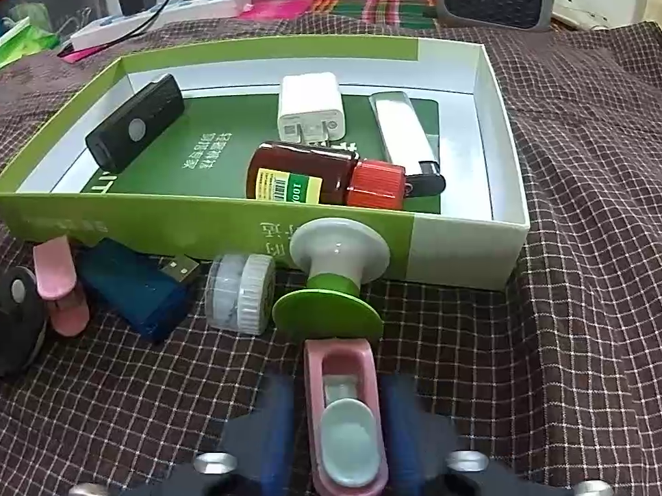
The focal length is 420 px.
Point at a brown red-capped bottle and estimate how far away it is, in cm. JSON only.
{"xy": [294, 174], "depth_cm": 14.6}
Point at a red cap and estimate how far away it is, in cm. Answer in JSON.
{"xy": [377, 183], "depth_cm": 14.2}
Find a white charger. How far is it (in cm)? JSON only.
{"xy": [309, 109], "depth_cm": 19.0}
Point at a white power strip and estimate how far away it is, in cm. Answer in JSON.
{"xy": [221, 4], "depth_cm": 41.0}
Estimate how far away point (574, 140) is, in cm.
20.1
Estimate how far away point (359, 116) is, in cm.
21.6
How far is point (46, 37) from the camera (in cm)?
46.1
